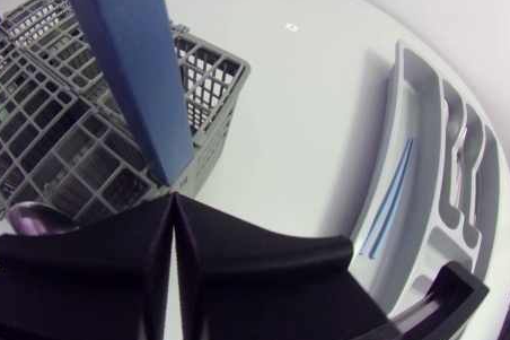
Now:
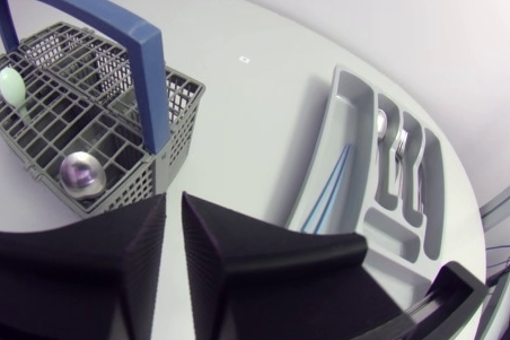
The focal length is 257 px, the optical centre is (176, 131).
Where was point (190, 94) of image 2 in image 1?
[226, 78]
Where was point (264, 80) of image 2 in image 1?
[316, 54]
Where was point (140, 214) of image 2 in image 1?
on the gripper
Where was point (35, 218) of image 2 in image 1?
hidden
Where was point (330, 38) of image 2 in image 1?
[381, 9]
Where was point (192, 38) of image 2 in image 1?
[227, 2]
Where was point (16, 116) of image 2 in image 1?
out of view
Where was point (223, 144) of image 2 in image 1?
[270, 136]
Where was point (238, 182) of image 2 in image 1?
[288, 189]
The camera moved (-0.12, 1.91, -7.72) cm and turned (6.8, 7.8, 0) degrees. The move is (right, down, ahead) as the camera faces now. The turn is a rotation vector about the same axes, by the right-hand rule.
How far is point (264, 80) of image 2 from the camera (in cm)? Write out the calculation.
Match in image 1: (316, 54)
Lens distortion: too large to triangulate
Estimated depth ≈ 41.6 cm
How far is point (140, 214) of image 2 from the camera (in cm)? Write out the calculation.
Match in image 1: it moves with the camera, so can't triangulate
Estimated depth ≈ 7.0 cm
